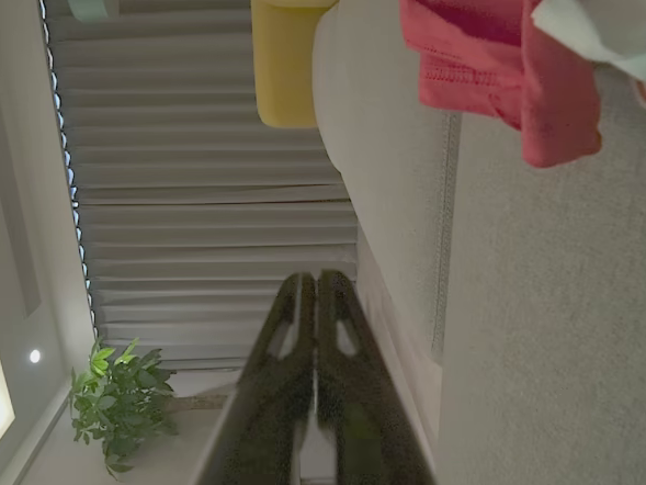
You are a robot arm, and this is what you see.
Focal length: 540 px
The depth of the spot at (295, 214) is 12.7 feet.
The real-world distance between the spot at (536, 257) and the spot at (263, 98) is approximately 9.0 feet.
In this image, the depth of the spot at (536, 257) is roughly 0.8 feet.
In camera coordinates, the spot at (263, 98) has a depth of 9.3 feet.
